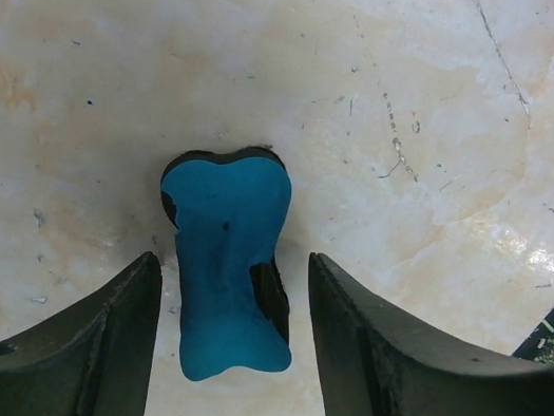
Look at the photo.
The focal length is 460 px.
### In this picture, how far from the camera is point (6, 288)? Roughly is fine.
roughly 15 centimetres

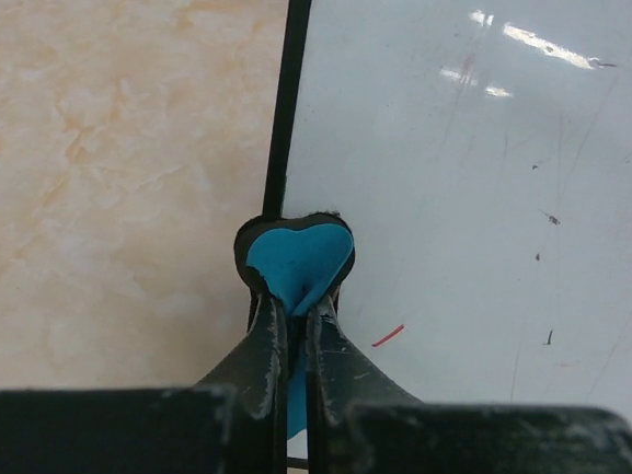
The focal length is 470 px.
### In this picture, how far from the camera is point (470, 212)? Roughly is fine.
roughly 16 centimetres

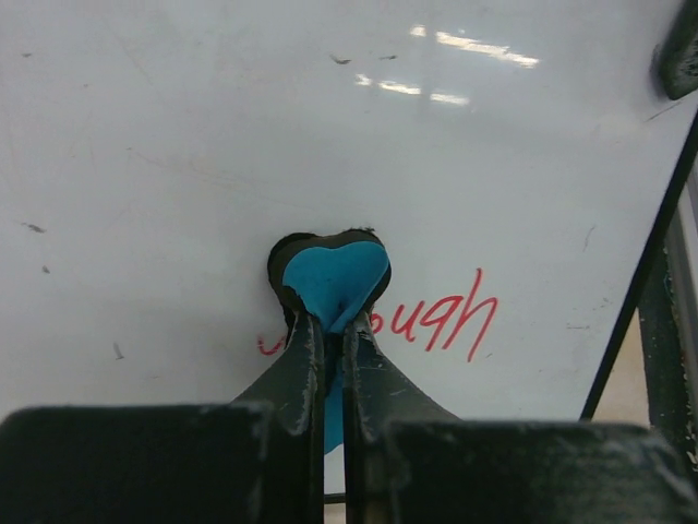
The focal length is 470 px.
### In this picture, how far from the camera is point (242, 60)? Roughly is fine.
roughly 14 centimetres

